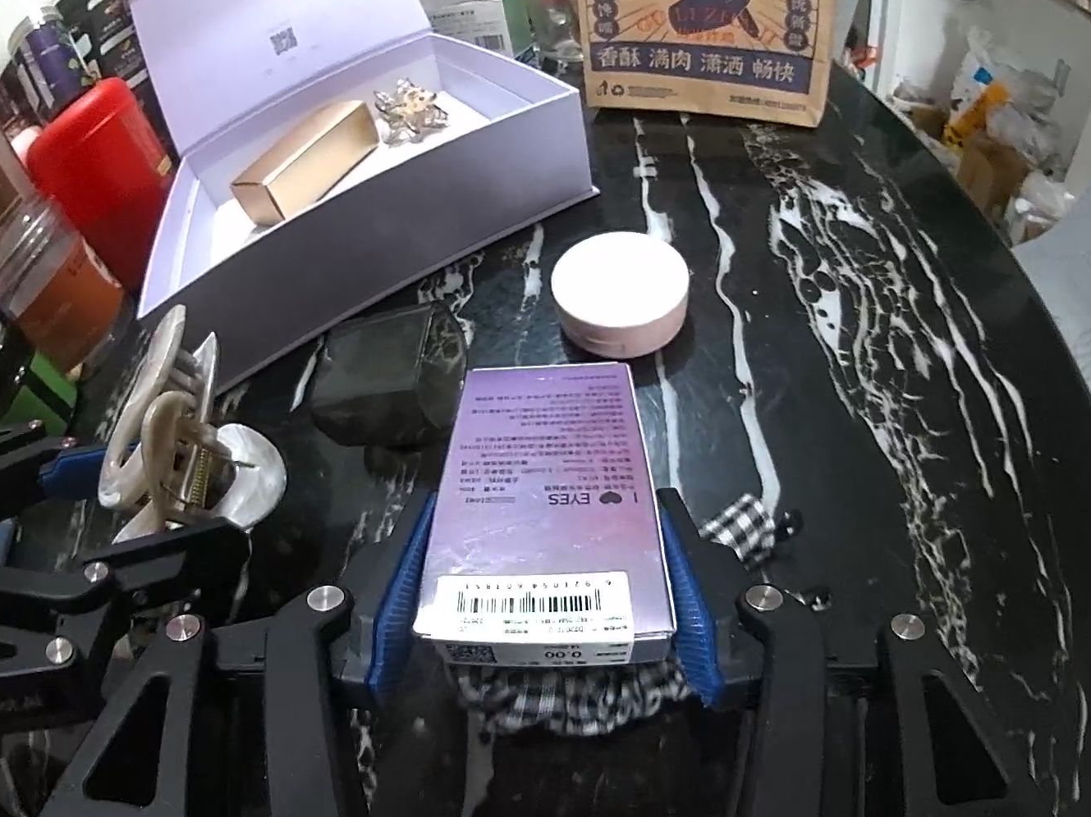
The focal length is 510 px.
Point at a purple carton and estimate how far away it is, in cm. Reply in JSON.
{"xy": [544, 566], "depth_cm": 9.5}
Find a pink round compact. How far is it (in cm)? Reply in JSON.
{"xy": [621, 285], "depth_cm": 17.5}
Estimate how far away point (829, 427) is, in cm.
15.0
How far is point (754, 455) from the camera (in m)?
0.150
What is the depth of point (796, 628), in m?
0.067
